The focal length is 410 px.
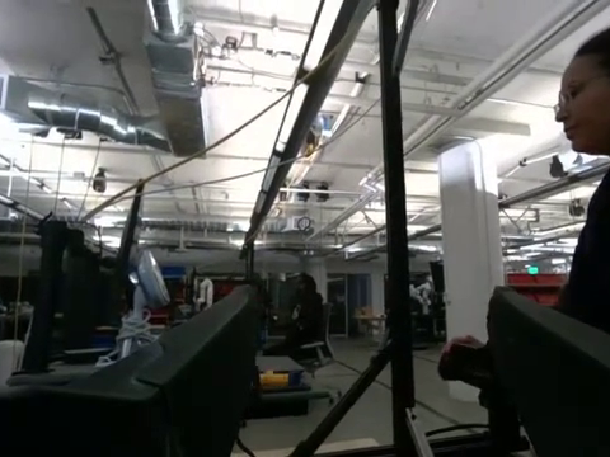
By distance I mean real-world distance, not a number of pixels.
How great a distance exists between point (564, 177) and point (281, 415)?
461.6cm

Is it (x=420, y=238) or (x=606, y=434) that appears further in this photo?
(x=420, y=238)

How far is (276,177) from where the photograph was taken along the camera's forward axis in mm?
4576

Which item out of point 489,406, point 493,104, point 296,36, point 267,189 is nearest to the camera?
point 489,406

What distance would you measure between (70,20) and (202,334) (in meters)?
3.747

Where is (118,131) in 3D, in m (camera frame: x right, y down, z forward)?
(-1.704, -0.895, 3.923)

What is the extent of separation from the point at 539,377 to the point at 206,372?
0.063 m

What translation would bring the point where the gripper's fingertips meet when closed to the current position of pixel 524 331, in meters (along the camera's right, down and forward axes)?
(0.027, 0.001, -0.026)

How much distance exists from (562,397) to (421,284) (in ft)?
17.429

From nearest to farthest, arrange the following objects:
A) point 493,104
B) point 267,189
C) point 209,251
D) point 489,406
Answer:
1. point 489,406
2. point 493,104
3. point 267,189
4. point 209,251

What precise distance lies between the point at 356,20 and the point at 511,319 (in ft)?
6.129

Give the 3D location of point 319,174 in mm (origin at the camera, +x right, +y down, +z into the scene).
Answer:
(195, -687, 5257)

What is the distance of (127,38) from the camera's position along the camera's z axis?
320.7 cm

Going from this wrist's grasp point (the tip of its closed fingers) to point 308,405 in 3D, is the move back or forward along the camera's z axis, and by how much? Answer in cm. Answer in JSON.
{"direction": "forward", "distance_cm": 116.8}

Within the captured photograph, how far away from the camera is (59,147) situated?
4.615 meters

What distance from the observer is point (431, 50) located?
3151mm

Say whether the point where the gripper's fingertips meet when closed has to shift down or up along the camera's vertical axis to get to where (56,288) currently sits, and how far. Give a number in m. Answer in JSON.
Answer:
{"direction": "down", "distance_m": 0.142}

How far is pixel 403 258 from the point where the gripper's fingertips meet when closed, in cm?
73.4

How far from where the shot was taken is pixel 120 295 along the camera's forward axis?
139.2 centimetres

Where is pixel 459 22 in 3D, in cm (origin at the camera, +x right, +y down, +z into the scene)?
(111.0, -148.6, 287.3)

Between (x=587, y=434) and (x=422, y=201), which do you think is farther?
(x=422, y=201)

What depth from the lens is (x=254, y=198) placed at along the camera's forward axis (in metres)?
5.398

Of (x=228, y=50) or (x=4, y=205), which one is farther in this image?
(x=4, y=205)

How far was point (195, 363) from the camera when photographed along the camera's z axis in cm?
6.8

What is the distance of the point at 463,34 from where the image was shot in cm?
299.3

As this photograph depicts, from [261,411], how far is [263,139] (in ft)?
11.365

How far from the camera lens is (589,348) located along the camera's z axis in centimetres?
6.6
